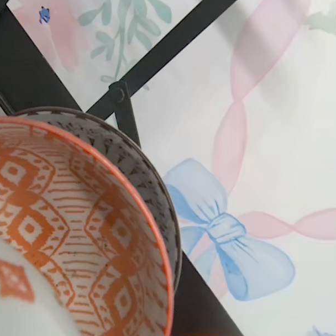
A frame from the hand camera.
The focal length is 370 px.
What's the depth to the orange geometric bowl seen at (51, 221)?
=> 169 mm.
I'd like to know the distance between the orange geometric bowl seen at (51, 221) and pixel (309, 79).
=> 230 mm.
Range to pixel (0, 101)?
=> 250 mm.
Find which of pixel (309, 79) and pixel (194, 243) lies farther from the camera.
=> Pixel (194, 243).
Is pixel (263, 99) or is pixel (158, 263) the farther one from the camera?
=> Pixel (263, 99).
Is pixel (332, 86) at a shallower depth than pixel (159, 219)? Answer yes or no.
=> No.
